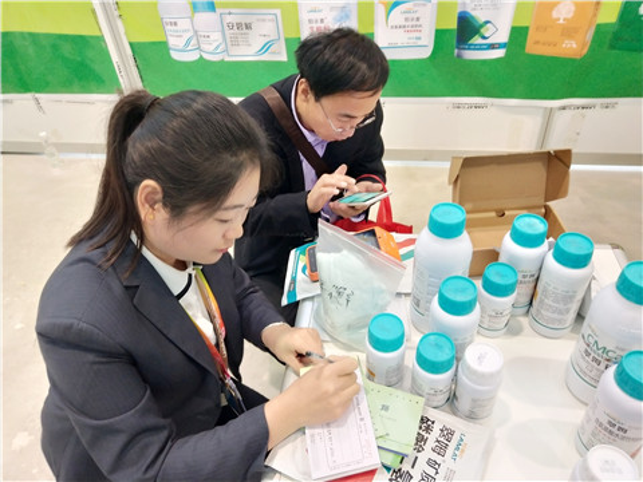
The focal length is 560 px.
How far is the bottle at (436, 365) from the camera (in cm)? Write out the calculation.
Edges: (440, 332), (429, 406)
Physical span ≈ 11.4 cm
Span in pixels = √((440 - 429)² + (406 - 332)²) = 75 px
Depth = focal length · physical span / span in pixels = 560 · 11.4 / 75 = 85.1 cm
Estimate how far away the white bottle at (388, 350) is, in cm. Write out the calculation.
Edges: (388, 312), (383, 385)
Physical span ≈ 11.5 cm
Span in pixels = √((388 - 383)² + (385 - 312)²) = 73 px
Depth = focal length · physical span / span in pixels = 560 · 11.5 / 73 = 88.2 cm
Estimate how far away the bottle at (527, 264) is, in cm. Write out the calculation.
Edges: (544, 219), (513, 313)
Physical span ≈ 17.3 cm
Span in pixels = √((544 - 513)² + (313 - 219)²) = 99 px
Depth = focal length · physical span / span in pixels = 560 · 17.3 / 99 = 97.9 cm
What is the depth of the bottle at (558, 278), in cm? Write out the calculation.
Edges: (578, 232), (544, 336)
Physical span ≈ 18.1 cm
Span in pixels = √((578 - 544)² + (336 - 232)²) = 109 px
Depth = focal length · physical span / span in pixels = 560 · 18.1 / 109 = 93.0 cm
